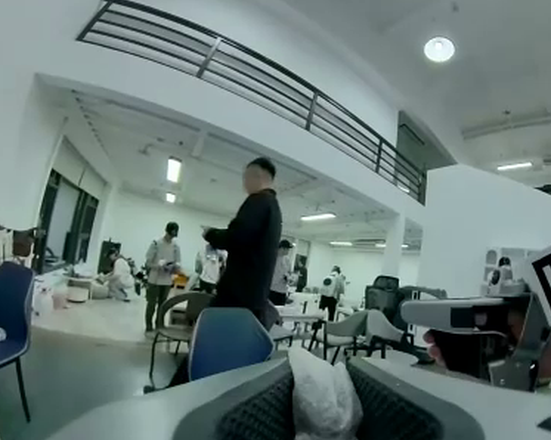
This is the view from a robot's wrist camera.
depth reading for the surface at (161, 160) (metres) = 4.76
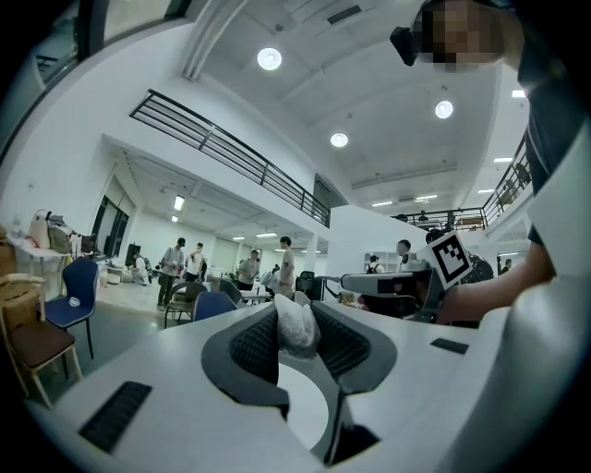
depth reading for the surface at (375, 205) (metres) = 9.31
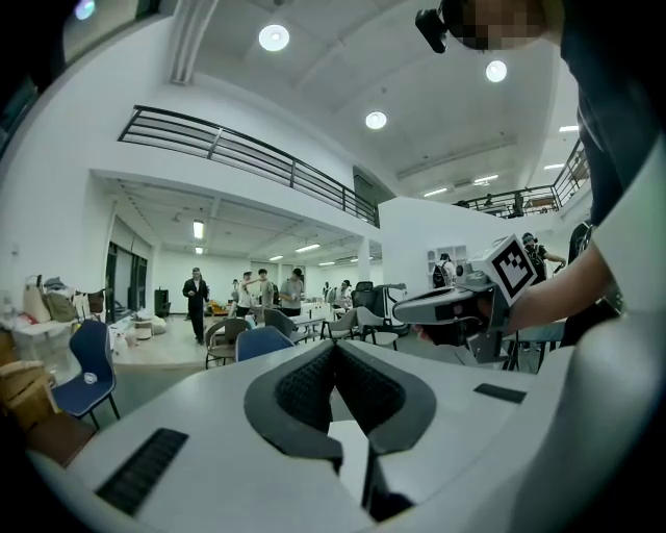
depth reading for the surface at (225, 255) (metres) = 6.85
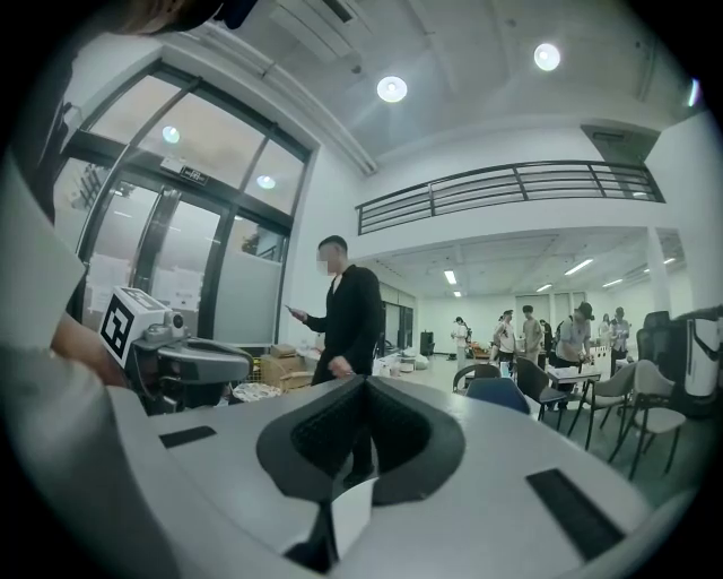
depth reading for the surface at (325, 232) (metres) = 3.31
